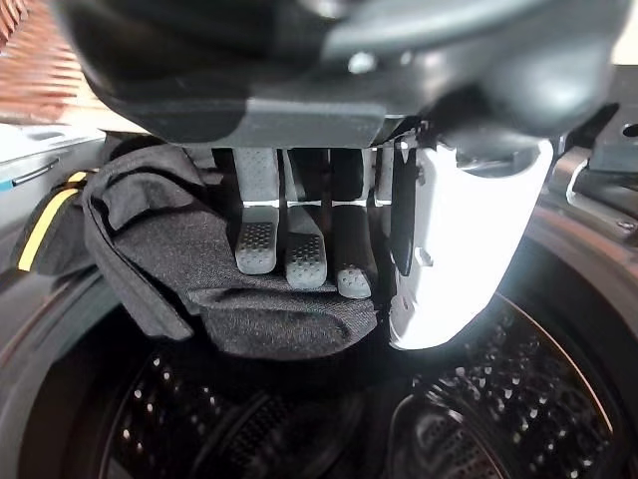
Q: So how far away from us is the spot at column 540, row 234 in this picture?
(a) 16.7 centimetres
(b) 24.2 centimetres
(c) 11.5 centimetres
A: (b)
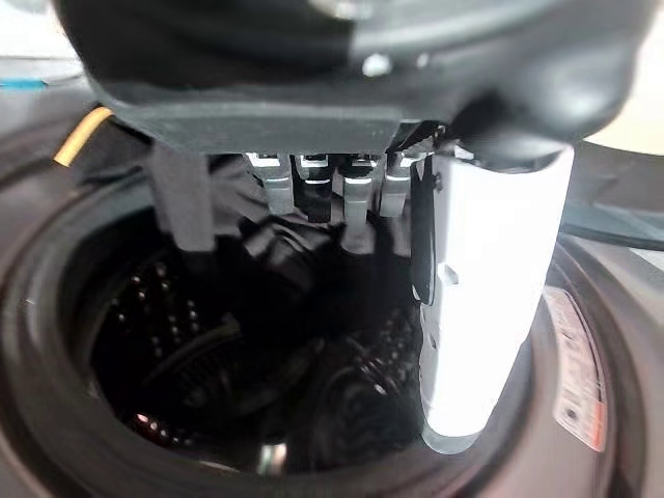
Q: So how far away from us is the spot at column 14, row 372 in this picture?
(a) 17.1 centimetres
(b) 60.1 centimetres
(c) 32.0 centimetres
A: (a)
